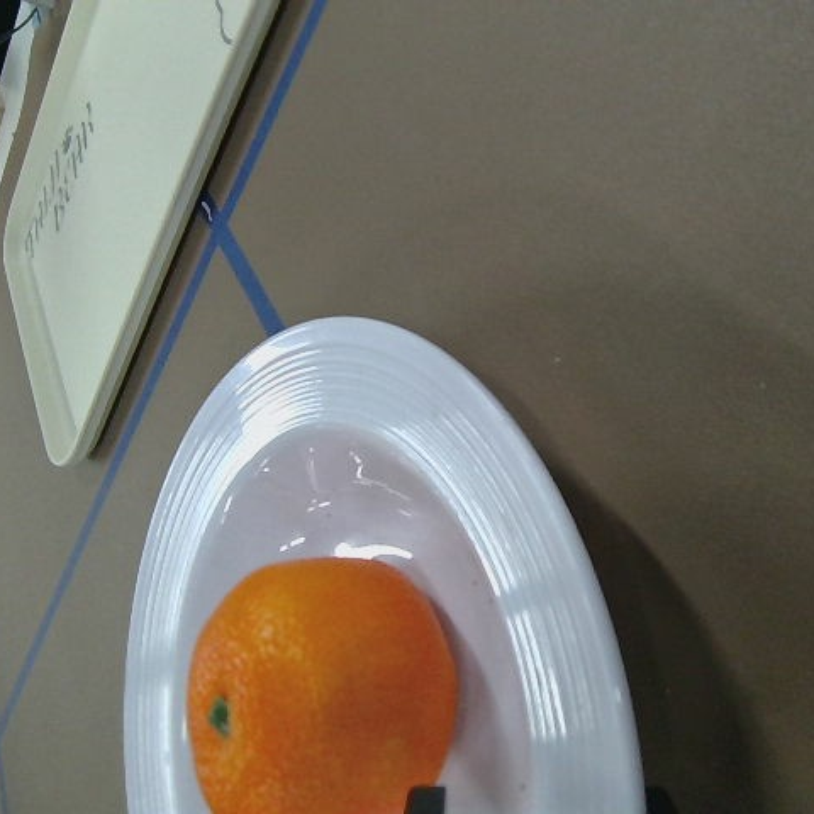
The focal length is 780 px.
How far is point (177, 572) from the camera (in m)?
0.266
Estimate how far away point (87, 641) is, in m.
0.413
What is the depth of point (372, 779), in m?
0.167
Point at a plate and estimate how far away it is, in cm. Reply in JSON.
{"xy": [345, 441], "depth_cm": 20.6}
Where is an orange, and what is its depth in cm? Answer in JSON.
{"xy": [323, 699], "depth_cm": 16.5}
